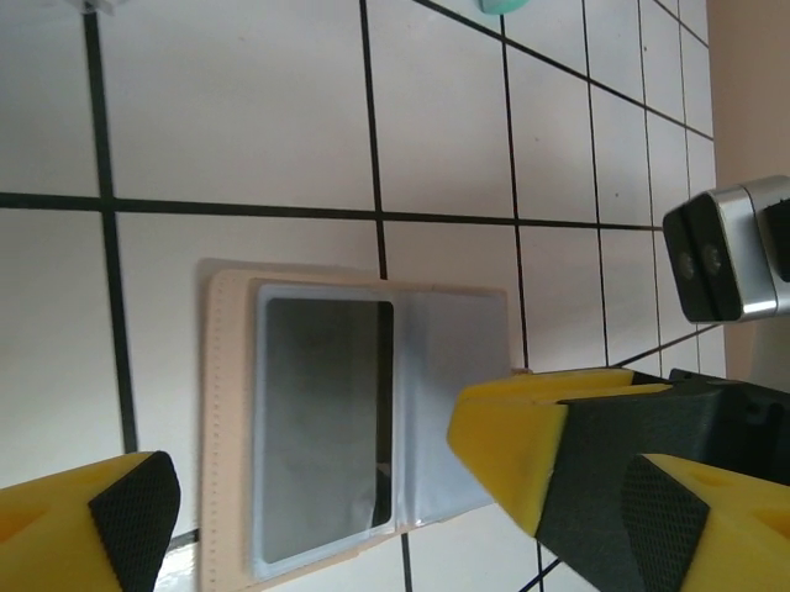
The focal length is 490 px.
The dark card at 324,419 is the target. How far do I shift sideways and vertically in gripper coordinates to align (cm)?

The gripper should go 2.6 cm to the left and 4.2 cm down.

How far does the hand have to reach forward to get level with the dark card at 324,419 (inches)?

Approximately 2.6 in.

